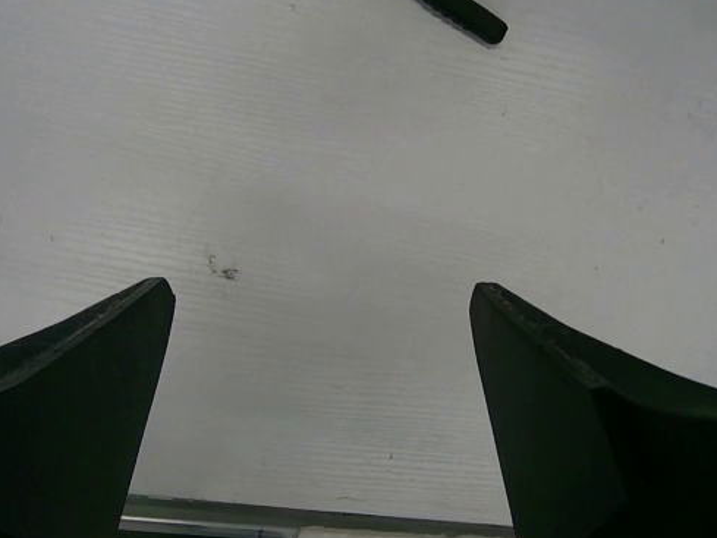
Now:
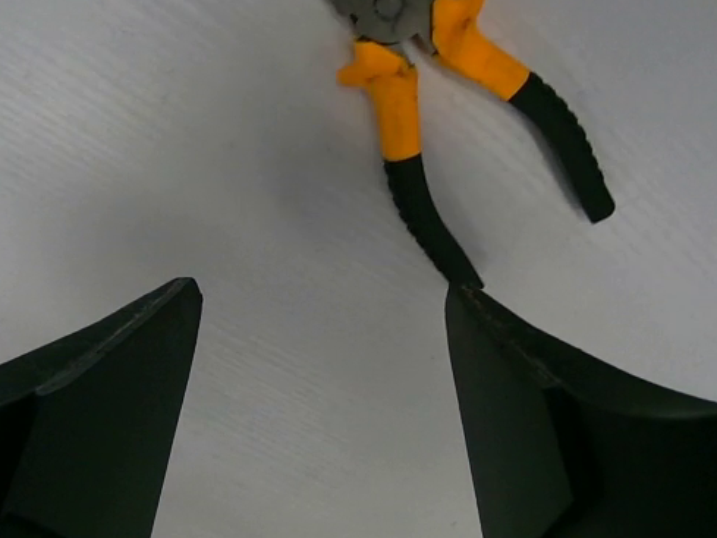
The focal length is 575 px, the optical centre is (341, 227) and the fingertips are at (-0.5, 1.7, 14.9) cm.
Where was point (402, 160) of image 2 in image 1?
out of view
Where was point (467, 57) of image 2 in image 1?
out of view
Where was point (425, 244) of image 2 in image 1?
[451, 12]
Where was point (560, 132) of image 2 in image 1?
out of view
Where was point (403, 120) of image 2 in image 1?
out of view
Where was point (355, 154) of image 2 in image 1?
out of view
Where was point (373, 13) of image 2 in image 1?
out of view
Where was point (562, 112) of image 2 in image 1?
out of view
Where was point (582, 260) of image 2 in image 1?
out of view
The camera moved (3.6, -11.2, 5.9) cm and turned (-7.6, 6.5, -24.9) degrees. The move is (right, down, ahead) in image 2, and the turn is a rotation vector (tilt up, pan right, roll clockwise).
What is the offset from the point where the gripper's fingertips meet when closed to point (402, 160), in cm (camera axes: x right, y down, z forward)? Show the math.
Match in image 1: out of view, so can't triangulate
Estimated depth ≈ 17.2 cm
Right of the camera = (x - centre x) · depth / focal length = (402 - 341) · 17.2 / 575 = 1.8 cm
Down from the camera = (y - centre y) · depth / focal length = (160 - 227) · 17.2 / 575 = -2.0 cm
From the fingertips = (right, down, depth) - fingertips = (1.8, -2.0, 17.2) - (-0.5, 1.7, 14.9) = (2.3, -3.7, 2.3) cm
Is that point where the fingertips would close? no
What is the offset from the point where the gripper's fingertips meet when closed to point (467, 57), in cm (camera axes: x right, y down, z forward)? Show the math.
Match in image 1: out of view, so can't triangulate
Estimated depth ≈ 15.9 cm
Right of the camera = (x - centre x) · depth / focal length = (467 - 341) · 15.9 / 575 = 3.5 cm
Down from the camera = (y - centre y) · depth / focal length = (57 - 227) · 15.9 / 575 = -4.7 cm
From the fingertips = (right, down, depth) - fingertips = (3.5, -4.7, 15.9) - (-0.5, 1.7, 14.9) = (4.0, -6.4, 1.0) cm
Is that point where the fingertips would close? no
